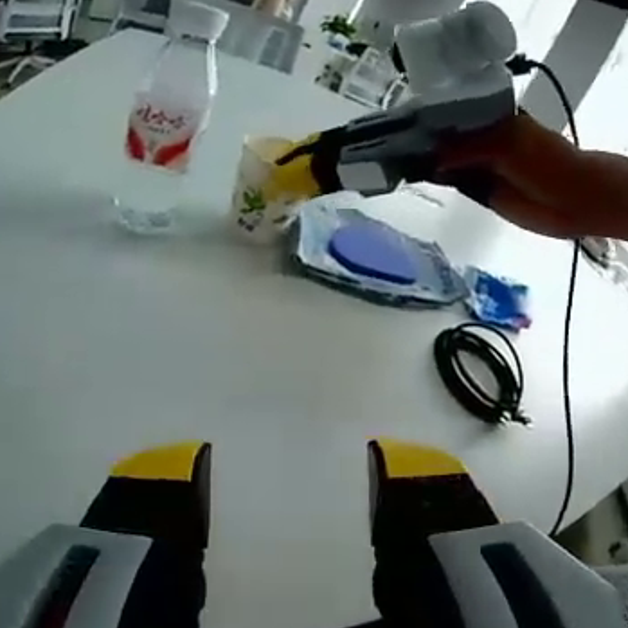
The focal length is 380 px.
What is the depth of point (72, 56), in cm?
51.8
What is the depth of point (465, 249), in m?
0.546
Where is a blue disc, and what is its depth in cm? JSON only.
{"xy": [364, 249], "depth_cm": 38.0}
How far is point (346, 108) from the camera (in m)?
0.946
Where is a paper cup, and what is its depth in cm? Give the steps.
Position in the image: (261, 207)
Edge pixels: (258, 241), (277, 138)
Apparent span = √((277 − 258)² + (241 − 138)²) = 105 px
True span ≈ 8.9 cm
Distance = focal length × true span / apparent span = 380 × 8.9 / 105 = 32.2 cm
